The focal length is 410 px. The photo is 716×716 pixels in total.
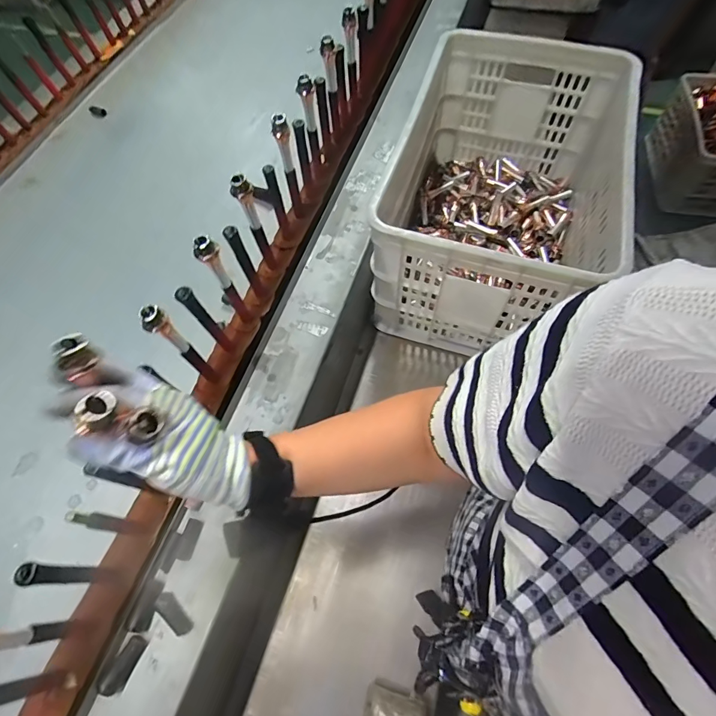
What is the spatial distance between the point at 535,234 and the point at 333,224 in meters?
0.42

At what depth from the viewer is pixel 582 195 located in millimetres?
885

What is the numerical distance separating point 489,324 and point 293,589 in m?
0.54

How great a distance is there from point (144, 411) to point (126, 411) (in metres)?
0.03

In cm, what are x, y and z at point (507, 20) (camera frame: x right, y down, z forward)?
(72.8, -164.1, 201.3)

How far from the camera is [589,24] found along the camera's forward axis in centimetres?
151.5

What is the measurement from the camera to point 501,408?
269 millimetres

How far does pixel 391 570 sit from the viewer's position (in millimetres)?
653

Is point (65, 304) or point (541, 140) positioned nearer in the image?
point (65, 304)

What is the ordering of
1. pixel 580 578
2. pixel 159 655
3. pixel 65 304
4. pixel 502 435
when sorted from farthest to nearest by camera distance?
pixel 65 304, pixel 159 655, pixel 502 435, pixel 580 578

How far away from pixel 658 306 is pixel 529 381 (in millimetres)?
74

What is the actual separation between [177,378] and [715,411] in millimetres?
757

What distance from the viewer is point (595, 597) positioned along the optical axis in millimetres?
203

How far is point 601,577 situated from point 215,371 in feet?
1.66

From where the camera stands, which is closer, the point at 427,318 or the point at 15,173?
the point at 427,318

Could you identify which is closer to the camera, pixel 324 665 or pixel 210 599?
pixel 210 599

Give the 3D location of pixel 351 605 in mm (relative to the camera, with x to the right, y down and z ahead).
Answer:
(-10, 380, 636)

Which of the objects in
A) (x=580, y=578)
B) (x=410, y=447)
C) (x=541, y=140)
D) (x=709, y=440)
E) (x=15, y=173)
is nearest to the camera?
(x=709, y=440)

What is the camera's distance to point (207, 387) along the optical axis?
572 millimetres

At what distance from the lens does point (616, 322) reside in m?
0.19

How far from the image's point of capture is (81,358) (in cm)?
29.2

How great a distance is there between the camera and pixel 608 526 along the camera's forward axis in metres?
0.20

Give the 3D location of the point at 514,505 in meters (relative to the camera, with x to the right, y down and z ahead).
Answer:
(0.089, 0.084, 0.234)
